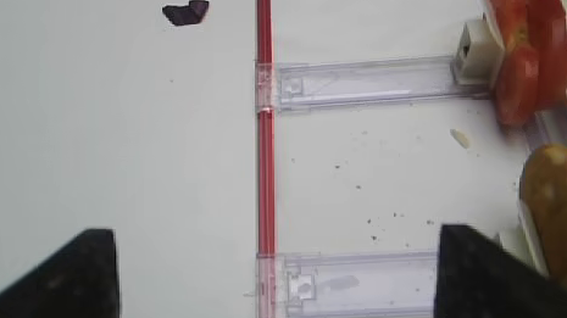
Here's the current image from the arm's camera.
> Is the gripper to the left of the purple scrap in the image? True or false?
false
> How far in the gripper's pointing direction does the purple scrap lie beyond the fingertips in cm? A rough figure will do. Reply in plain English.
Along where the gripper points, the separation between its tips and the purple scrap is 35cm.
